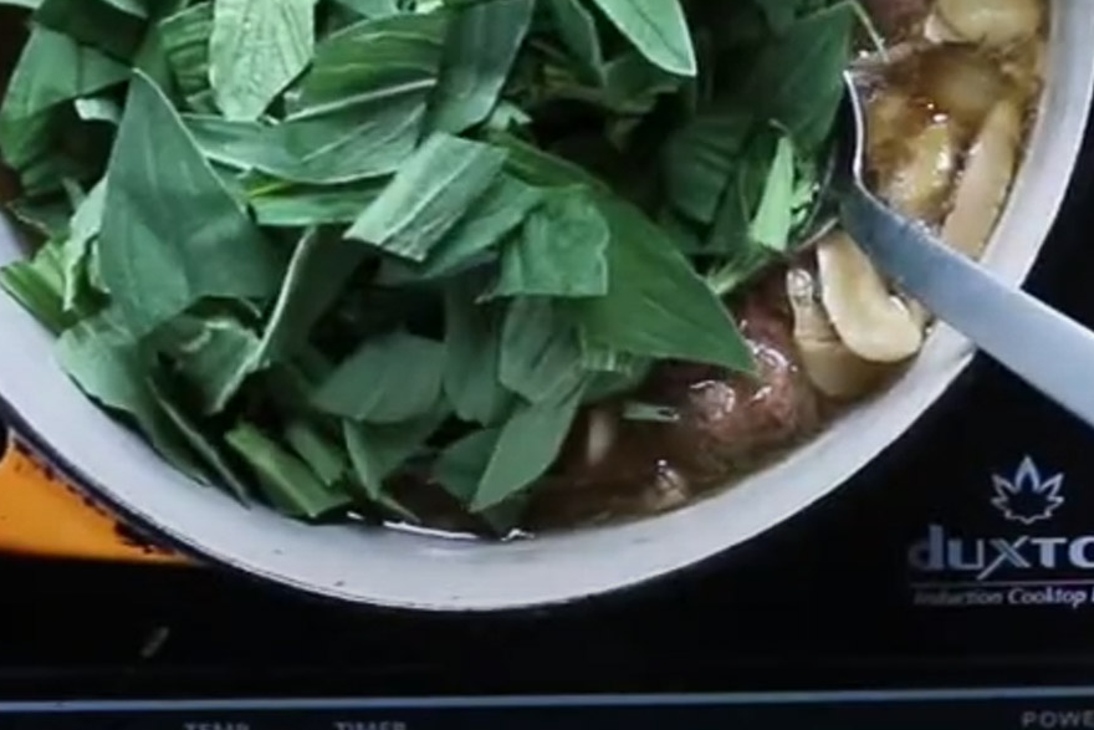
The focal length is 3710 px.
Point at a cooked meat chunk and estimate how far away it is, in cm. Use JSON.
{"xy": [740, 399], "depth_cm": 78.4}
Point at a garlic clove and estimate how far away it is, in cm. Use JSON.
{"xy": [864, 304], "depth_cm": 77.8}
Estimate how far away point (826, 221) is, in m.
0.79
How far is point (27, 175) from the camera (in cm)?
80.0
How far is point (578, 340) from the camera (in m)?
0.76
